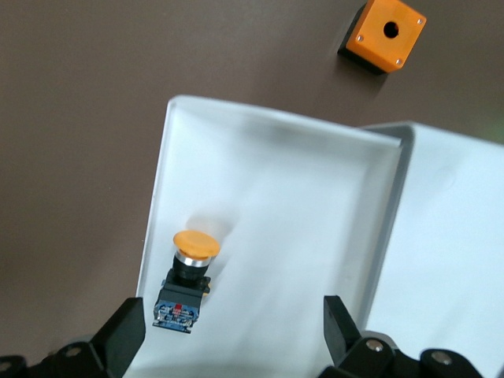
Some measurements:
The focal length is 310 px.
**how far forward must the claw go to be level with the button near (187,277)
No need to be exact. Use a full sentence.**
Along where the gripper points, the separation between its tips and the button near (187,277) is 0.09 m.

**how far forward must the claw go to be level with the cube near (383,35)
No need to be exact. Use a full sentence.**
Along where the gripper points, the separation between its tips and the cube near (383,35) is 0.26 m.

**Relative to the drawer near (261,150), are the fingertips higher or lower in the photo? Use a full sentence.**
In the photo, the fingertips appear lower than the drawer near (261,150).

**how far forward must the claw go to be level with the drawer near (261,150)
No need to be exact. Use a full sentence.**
Along where the gripper points, the separation between its tips and the drawer near (261,150) is 0.12 m.

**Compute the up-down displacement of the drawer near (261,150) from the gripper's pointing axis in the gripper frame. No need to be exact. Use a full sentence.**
To line the gripper up with the drawer near (261,150) in its own frame, it must move 0.08 m up.

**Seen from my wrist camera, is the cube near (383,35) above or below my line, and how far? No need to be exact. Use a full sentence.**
In the wrist view, the vertical jog that puts the tool tip in line with the cube near (383,35) is 0.24 m up.

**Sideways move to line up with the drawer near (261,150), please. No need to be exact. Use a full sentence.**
To be in line with the drawer near (261,150), the fingertips should slide 0.02 m right.

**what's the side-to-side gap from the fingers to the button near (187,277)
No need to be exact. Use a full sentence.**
Compared with the fingertips, the button near (187,277) sits off to the side by 0.04 m left.

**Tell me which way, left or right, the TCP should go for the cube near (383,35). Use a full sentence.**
Aligning the TCP with the cube near (383,35) requires a shift to the right.

